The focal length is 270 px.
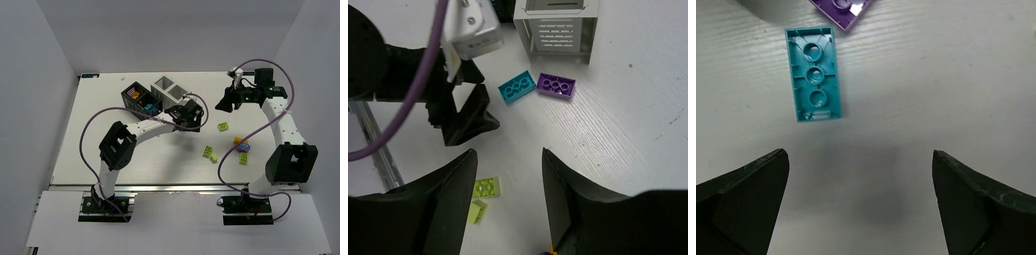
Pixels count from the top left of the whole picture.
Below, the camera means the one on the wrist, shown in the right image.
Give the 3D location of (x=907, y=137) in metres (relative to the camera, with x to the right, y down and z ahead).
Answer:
(0.035, 0.008, 0.221)

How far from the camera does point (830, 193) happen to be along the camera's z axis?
226 mm

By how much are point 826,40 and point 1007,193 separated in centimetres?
14.6

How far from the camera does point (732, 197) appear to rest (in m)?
0.09

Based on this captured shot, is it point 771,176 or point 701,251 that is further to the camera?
point 771,176

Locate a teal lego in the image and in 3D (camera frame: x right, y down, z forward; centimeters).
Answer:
(814, 73), at (-3.6, -3.8, 18.6)

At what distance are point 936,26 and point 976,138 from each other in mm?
100

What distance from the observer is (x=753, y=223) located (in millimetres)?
106

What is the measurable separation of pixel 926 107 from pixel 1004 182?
10.3 centimetres

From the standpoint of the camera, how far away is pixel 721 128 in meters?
0.21

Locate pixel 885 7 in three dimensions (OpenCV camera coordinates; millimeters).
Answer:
(15, -91, 198)

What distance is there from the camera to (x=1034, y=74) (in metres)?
0.22

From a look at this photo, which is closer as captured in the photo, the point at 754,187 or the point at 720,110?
the point at 754,187

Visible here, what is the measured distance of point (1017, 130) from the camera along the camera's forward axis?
229 millimetres

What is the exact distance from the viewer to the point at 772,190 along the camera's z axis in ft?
0.41

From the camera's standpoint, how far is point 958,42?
8.20 inches

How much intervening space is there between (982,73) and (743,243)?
0.20 metres

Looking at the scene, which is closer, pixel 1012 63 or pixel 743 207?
pixel 743 207
